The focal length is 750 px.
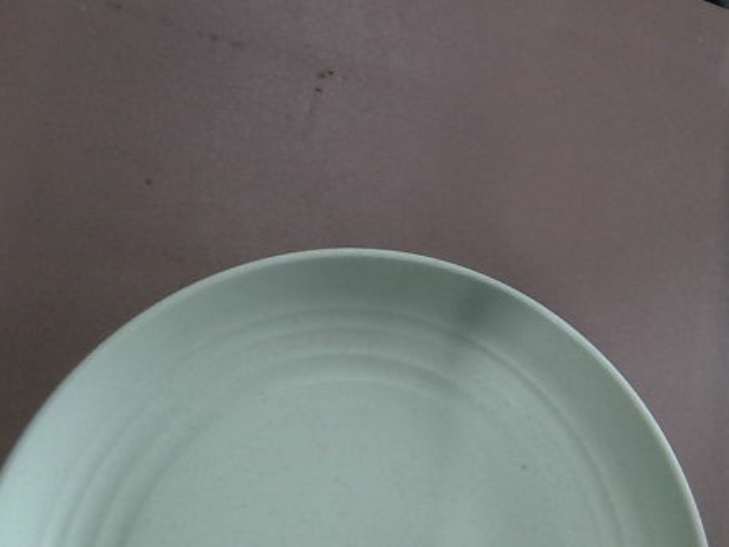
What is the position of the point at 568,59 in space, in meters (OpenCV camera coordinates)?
(0.080, -0.084, 0.303)

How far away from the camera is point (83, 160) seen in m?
0.251

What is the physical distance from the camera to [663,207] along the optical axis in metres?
0.302

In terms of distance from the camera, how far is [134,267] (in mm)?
249

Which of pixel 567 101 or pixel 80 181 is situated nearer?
pixel 80 181

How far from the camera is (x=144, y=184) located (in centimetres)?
25.4

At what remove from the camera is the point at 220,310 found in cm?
23.0

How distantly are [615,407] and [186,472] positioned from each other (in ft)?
0.469

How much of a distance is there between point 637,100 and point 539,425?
13.8 cm

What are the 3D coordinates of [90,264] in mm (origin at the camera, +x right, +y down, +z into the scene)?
(-91, -3, 246)

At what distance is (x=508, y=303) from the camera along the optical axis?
25.2 cm

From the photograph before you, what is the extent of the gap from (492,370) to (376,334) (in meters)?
0.043

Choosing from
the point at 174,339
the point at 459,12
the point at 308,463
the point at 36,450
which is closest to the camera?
the point at 36,450

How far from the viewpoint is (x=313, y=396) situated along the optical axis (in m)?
0.251

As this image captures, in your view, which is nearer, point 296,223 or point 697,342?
point 296,223

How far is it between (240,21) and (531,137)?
0.118 metres

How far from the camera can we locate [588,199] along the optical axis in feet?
0.968

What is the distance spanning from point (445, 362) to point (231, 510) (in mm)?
87

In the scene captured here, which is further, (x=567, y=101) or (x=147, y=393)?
(x=567, y=101)

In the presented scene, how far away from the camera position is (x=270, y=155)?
10.51 inches

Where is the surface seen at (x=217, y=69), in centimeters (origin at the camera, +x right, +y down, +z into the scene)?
(-5.3, -7.3, 26.7)

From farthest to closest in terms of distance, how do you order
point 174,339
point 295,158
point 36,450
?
point 295,158 > point 174,339 > point 36,450

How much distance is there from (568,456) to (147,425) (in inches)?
5.64
